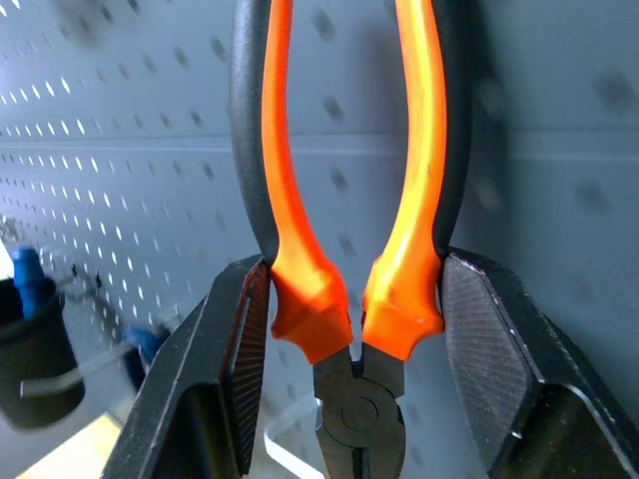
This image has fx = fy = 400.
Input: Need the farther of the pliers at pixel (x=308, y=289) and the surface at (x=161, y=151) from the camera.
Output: The surface at (x=161, y=151)
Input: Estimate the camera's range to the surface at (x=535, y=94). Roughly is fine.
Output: 9 cm
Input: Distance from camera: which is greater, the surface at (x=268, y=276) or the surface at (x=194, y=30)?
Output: The surface at (x=194, y=30)
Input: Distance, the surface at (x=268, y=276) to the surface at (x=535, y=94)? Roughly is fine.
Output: 7 cm
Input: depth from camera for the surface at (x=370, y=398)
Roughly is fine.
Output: 9 cm
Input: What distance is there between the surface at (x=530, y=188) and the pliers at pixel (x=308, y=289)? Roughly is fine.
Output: 6 cm
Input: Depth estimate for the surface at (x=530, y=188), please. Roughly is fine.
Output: 10 cm
